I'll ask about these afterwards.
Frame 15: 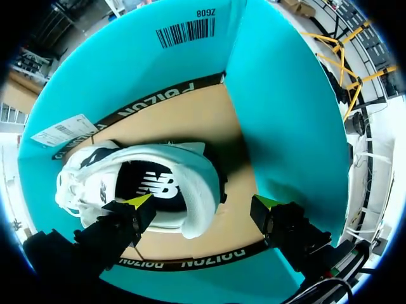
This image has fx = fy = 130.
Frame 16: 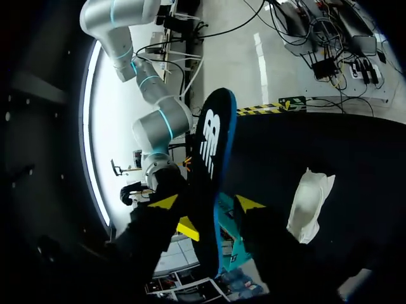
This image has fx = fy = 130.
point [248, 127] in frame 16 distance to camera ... 51 cm.
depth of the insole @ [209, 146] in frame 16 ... 12 cm.
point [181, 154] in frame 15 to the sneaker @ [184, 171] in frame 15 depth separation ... 2 cm.
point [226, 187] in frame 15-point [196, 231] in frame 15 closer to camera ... Point [196, 231] in frame 15.
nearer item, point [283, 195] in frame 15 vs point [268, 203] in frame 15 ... Point [268, 203] in frame 15.
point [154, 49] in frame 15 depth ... 8 cm.
